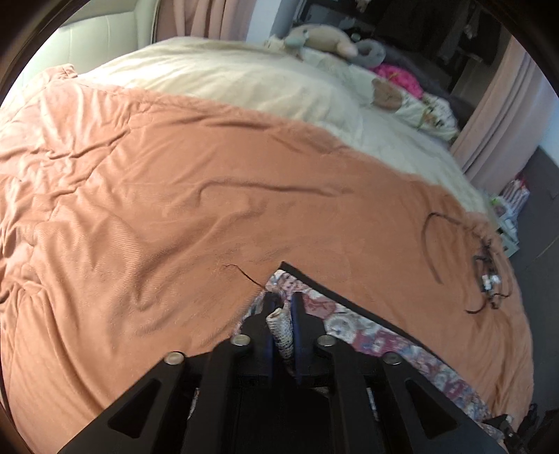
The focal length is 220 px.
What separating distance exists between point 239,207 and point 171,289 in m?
0.119

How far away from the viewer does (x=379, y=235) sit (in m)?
0.277

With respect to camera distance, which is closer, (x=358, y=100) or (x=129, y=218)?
(x=129, y=218)

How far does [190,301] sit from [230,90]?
0.419m

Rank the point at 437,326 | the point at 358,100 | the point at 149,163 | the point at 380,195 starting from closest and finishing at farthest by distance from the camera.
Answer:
1. the point at 437,326
2. the point at 149,163
3. the point at 380,195
4. the point at 358,100

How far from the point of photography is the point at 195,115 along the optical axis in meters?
0.327

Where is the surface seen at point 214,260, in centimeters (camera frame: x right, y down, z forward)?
(-6.2, 1.8, 19.8)

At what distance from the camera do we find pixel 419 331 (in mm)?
204

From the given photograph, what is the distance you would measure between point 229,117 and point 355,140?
298mm

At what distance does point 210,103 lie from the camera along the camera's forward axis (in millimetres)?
345

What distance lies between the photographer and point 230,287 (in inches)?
7.49

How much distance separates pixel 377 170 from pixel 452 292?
0.894 ft

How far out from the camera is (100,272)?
0.154 meters

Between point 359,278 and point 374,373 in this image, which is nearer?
point 374,373

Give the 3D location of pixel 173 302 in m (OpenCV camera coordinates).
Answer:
(-0.094, 0.053, 0.168)

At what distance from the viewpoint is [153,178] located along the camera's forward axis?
0.777 feet

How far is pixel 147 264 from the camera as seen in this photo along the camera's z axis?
173 mm
